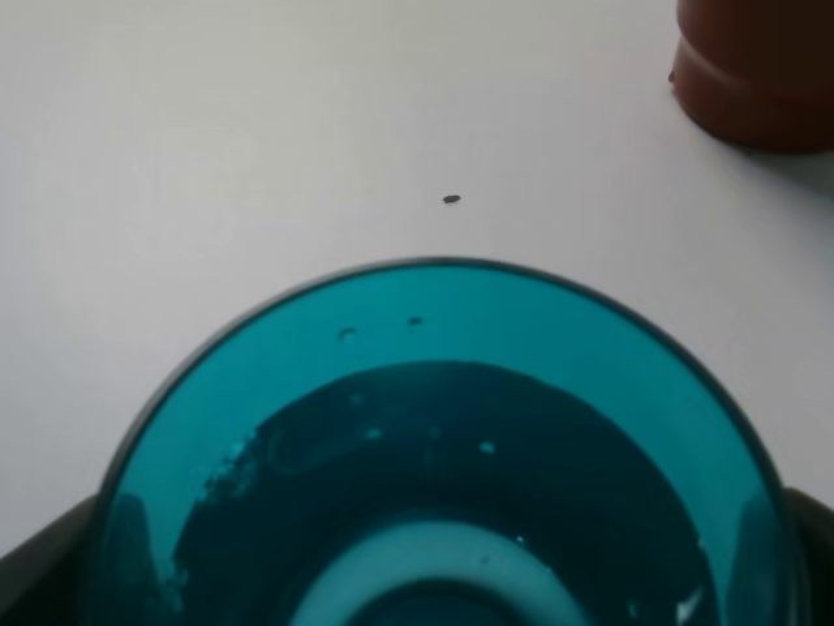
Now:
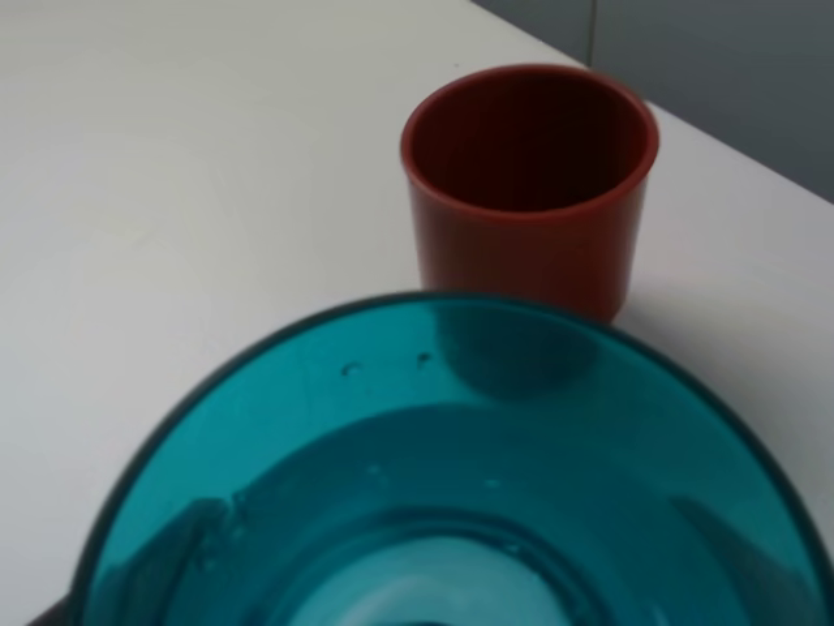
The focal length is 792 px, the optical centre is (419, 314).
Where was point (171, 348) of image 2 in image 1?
[370, 43]
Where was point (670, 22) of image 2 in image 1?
out of view
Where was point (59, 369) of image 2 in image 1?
[250, 39]
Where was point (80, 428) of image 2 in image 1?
[266, 95]
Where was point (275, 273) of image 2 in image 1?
out of view
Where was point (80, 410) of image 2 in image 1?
[268, 79]
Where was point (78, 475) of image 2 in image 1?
[261, 135]
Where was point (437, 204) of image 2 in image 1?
out of view
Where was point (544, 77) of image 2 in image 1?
out of view
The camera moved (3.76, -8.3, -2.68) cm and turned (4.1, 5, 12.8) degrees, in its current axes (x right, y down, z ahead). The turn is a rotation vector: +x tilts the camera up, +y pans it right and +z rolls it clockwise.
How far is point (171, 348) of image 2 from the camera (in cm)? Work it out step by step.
Match in image 1: (370, 43)
Lens distortion: small
Without the rotation = (370, 43) rotated by (-4.1, -5, -12.8) degrees = (250, 127)
Disparity in y = 127 - 348 = -221 px
Pixels from centre = 127 - 314 = -187 px
Depth = (focal length × move down - pixels from centre × move ahead) / disparity = (792 × (-8.3) - (-187) × (-2.68)) / (-221) = (-6573.6 - 501.16) / (-221) = -7074.76 / (-221) = 32.0 cm
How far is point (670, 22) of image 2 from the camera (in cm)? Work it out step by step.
Match in image 1: out of view, so can't triangulate
Estimated depth ≈ 49.9 cm
